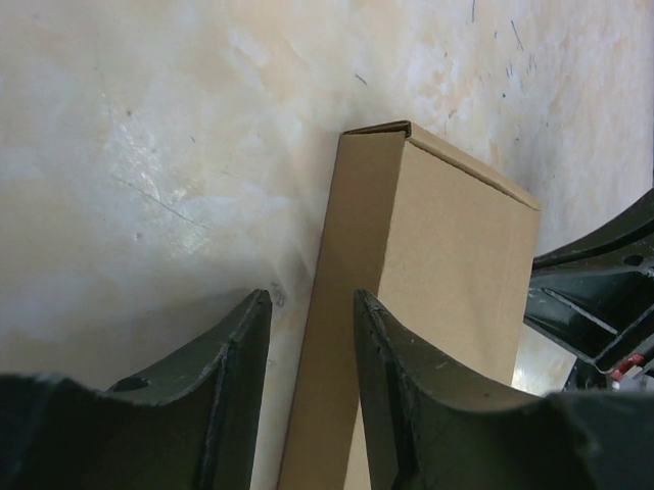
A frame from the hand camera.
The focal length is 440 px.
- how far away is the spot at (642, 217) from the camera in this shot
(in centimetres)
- 25.7 cm
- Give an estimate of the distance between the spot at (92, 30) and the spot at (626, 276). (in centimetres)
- 27.7 cm
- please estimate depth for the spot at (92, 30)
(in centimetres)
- 10.5 cm
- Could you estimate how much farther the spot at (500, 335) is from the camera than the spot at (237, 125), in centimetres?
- 8.3 cm
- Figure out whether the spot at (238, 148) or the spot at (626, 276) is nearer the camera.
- the spot at (238, 148)
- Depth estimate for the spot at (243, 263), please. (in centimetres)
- 14.6 cm
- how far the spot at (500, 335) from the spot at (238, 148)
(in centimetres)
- 15.9 cm
